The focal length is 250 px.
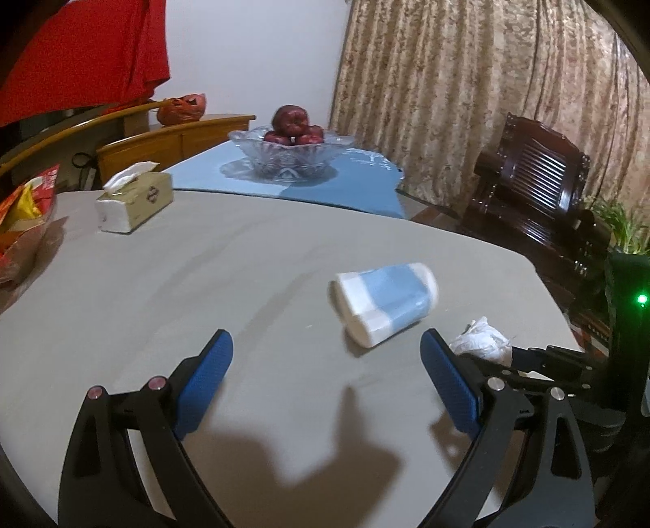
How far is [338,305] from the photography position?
0.229 meters

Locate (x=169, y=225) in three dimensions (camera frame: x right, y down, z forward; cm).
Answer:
(-22.7, -5.9, 30.4)

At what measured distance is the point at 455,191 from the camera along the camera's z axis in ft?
5.980

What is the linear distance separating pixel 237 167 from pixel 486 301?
559mm

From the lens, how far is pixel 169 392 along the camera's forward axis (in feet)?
0.209

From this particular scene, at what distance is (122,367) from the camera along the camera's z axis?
13.6 centimetres

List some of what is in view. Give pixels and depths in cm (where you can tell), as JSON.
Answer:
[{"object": "dark wooden chair", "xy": [531, 190], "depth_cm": 119.1}, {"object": "tissue box", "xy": [136, 198], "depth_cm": 27.3}, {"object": "cup", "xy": [386, 302], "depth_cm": 19.6}, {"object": "glass fruit bowl", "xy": [290, 156]}]

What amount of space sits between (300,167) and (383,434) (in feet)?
1.462

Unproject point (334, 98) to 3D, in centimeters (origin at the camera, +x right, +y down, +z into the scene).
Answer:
(6.6, -164.0, 204.6)

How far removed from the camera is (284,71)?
145.7 centimetres

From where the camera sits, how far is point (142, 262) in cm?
23.7

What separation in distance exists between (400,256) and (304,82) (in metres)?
2.070

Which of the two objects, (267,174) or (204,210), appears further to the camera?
(267,174)

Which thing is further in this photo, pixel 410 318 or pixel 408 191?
pixel 408 191

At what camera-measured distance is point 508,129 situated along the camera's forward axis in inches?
45.57

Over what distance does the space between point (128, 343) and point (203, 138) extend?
1.138 m

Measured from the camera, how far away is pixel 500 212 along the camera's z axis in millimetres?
1046

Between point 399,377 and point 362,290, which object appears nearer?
point 399,377
